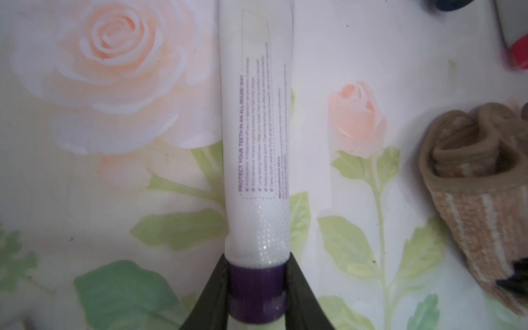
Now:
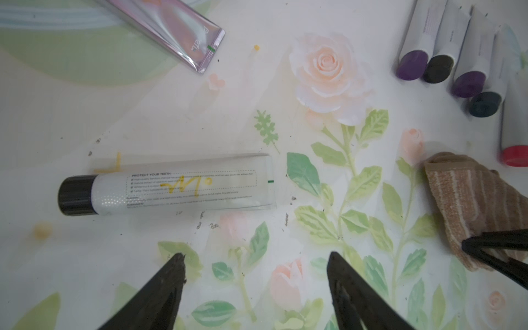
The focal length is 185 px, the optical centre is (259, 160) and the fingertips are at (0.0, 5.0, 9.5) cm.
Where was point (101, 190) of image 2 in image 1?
out of view
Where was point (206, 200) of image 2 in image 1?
out of view
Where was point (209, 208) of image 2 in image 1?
out of view
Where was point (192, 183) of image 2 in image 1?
out of view
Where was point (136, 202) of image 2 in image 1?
out of view
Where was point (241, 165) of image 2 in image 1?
out of view
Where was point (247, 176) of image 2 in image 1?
out of view
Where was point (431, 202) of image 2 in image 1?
[422, 201]
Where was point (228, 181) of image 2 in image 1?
out of view
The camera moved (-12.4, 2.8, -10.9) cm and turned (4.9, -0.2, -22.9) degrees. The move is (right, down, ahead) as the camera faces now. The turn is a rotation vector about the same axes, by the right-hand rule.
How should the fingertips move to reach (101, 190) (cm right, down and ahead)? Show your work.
In image 1: out of view, so can't triangulate
Depth ~ 12.9 cm
Right of the camera = (x - centre x) * depth / focal length = (101 - 259) * 12.9 / 185 = -11.0 cm
Down from the camera = (y - centre y) * depth / focal length = (190 - 160) * 12.9 / 185 = 2.1 cm
From the fingertips = (right, down, depth) - fingertips = (-11.0, 2.1, 12.9) - (0.0, 5.0, 9.5) = (-11.0, -2.9, 3.4) cm
Between the fingers? no
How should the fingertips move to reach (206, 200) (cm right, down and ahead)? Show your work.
In image 1: out of view, so can't triangulate
Depth ~ 15.5 cm
Right of the camera ~ -4.4 cm
Down from the camera ~ 3.1 cm
From the fingertips = (right, down, depth) - fingertips = (-4.4, 3.1, 15.5) - (0.0, 5.0, 9.5) = (-4.4, -1.9, 6.0) cm
Between the fingers? no
